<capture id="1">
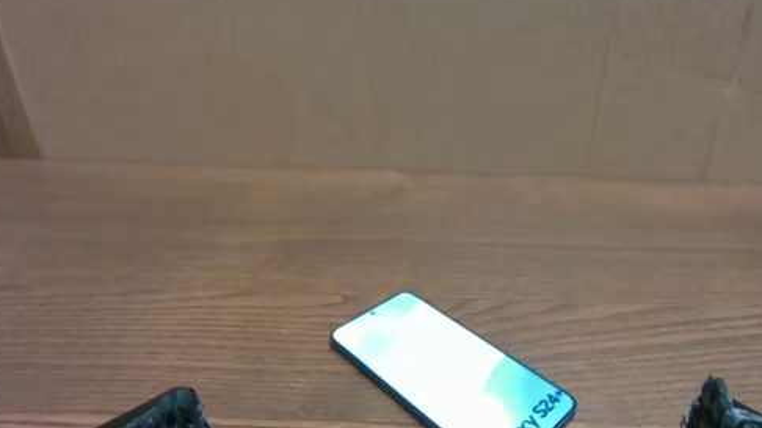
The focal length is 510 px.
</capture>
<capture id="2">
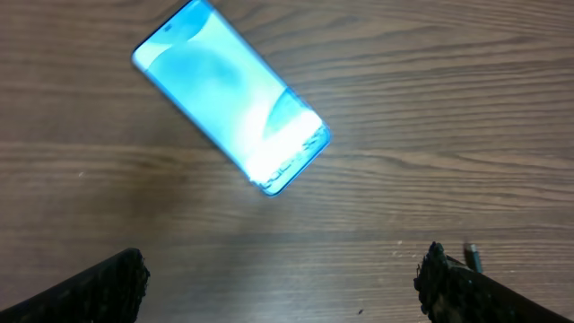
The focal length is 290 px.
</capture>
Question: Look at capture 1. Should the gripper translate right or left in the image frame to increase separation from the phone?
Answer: left

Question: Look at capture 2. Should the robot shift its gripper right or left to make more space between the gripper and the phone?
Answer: right

